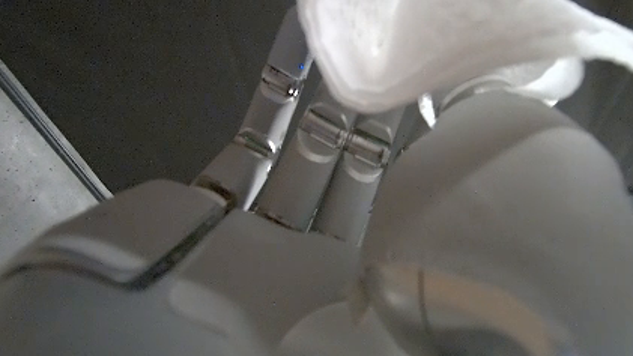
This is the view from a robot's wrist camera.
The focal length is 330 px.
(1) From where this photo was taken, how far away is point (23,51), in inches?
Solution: 23.8 inches.
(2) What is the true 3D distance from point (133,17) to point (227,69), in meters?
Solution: 0.153 meters.
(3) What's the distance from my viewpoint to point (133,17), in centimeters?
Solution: 55.1 centimeters.
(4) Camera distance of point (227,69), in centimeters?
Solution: 60.8 centimeters.
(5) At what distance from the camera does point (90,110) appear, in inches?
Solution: 27.0 inches.
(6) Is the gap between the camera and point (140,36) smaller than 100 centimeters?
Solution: Yes.
